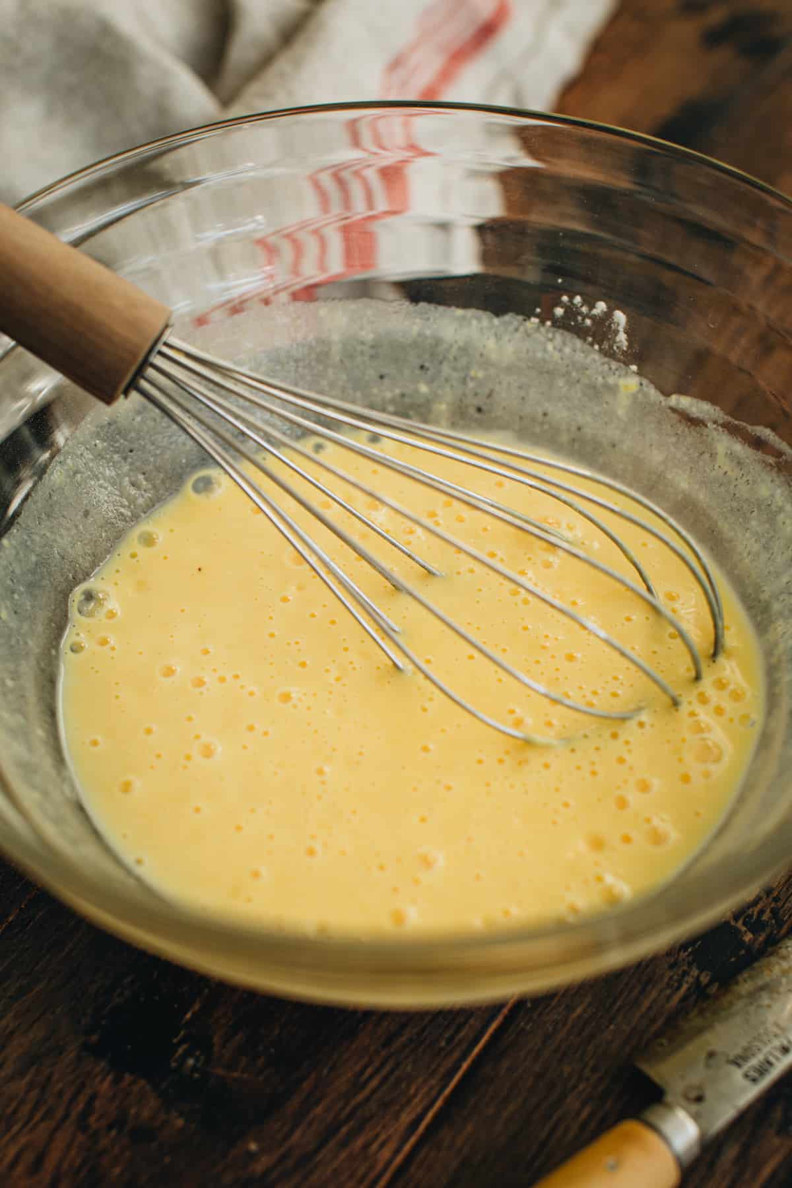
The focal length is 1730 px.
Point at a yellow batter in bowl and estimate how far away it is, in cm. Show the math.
Position in the image: (371, 744)
Edges: (62, 696), (750, 744)
Size in pixels = sqrt((750 - 62)^2 + (744 - 696)^2) = 690 px
Physical size: about 15.3 cm
Depth = focal length * physical size / size in pixels = 1730 * 15.3 / 690 = 38.4 cm
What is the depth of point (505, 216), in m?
0.43
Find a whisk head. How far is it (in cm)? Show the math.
Position in the image: (328, 490)
Edges: (138, 380), (717, 651)
Size in pixels = sqrt((717 - 138)^2 + (651 - 380)^2) = 639 px
Physical size: about 13.8 cm
Depth = focal length * physical size / size in pixels = 1730 * 13.8 / 639 = 37.4 cm
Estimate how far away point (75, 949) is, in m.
0.35
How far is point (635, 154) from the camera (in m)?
0.41
